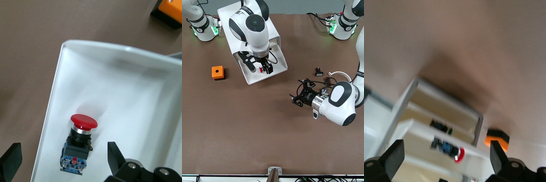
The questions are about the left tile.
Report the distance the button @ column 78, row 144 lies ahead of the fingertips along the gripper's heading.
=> ~0.044 metres
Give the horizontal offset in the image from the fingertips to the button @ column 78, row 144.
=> 0.018 metres right
